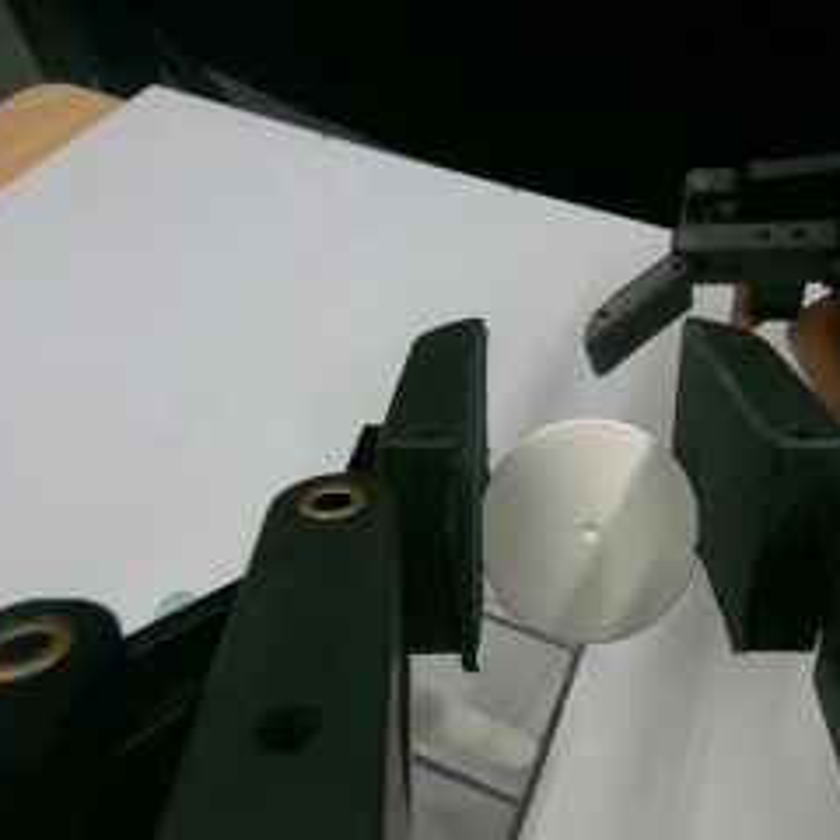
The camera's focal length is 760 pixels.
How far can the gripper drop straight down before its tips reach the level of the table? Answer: The drop is 17.5 cm.
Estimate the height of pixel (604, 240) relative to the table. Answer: It's 0.0 cm up.
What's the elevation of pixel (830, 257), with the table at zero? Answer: It's 12.5 cm up.
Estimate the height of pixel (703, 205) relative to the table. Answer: Its height is 12.2 cm.
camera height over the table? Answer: It's 26.3 cm up.
